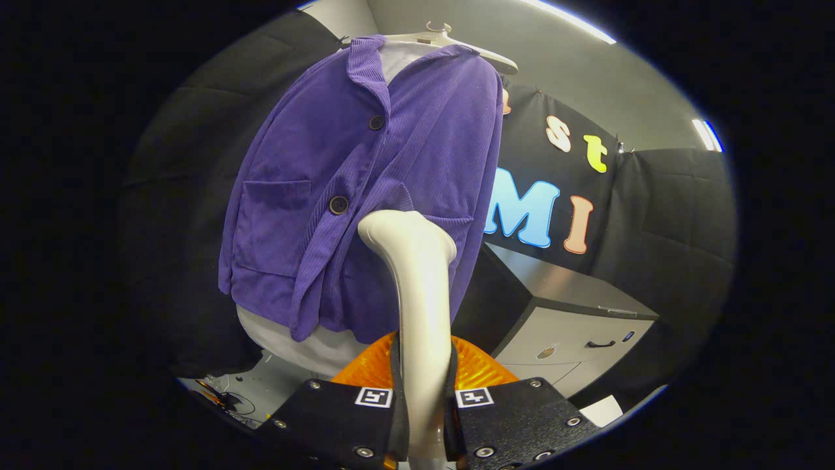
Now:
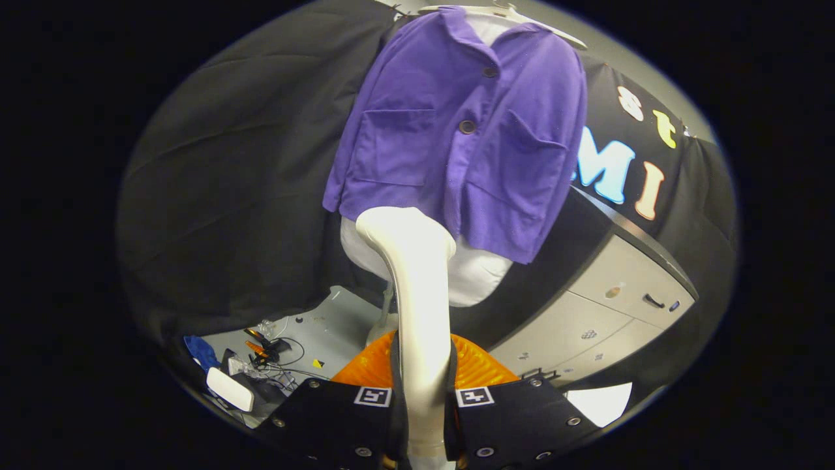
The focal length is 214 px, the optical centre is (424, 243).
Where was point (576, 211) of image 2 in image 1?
[492, 275]
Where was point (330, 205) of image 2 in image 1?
[223, 287]
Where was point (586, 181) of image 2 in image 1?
[508, 232]
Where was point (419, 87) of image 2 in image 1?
[296, 151]
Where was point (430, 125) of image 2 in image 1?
[304, 202]
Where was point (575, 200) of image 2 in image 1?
[491, 261]
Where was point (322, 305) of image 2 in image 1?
[257, 367]
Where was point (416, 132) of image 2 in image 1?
[290, 211]
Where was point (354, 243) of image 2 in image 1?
[253, 328]
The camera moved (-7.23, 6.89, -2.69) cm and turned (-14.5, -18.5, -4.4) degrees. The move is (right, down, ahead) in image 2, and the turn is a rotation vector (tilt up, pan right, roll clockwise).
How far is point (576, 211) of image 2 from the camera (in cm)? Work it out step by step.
Match in image 1: (492, 275)
Lens distortion: too large to triangulate
Depth by eye ≈ 36.3 cm
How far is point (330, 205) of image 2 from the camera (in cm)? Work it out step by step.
Match in image 1: (223, 287)
Lens distortion: too large to triangulate
Depth by eye ≈ 37.4 cm
